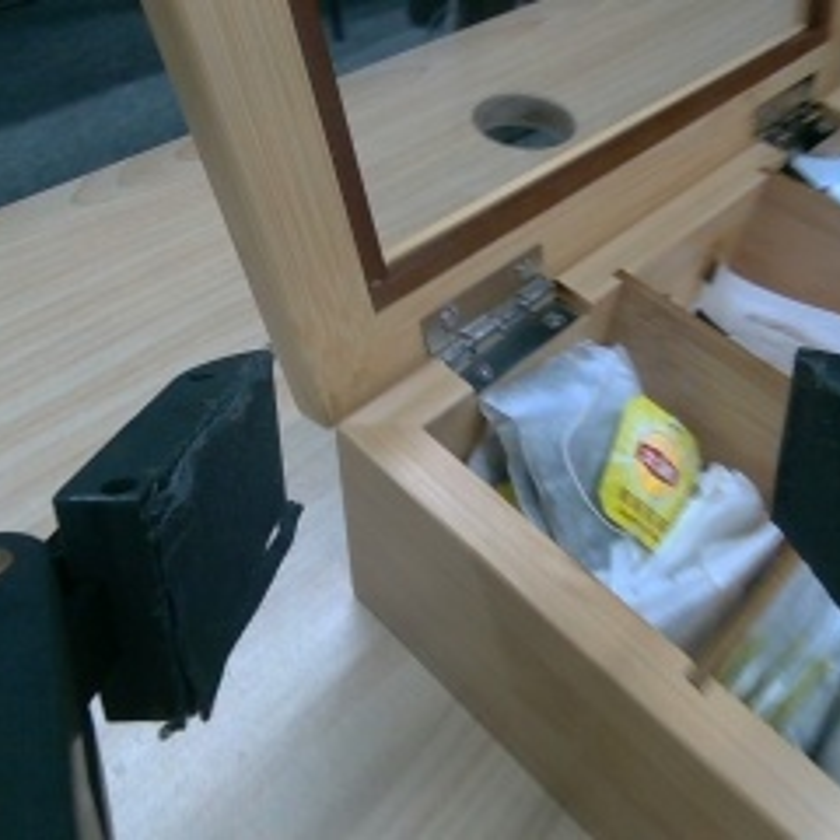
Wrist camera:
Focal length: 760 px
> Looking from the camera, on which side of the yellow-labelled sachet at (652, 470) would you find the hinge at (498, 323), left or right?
left
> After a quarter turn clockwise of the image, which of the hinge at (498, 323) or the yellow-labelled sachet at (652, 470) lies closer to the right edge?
the hinge
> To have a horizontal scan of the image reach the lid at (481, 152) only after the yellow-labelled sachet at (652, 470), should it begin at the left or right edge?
right
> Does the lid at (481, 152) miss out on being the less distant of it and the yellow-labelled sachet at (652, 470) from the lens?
yes
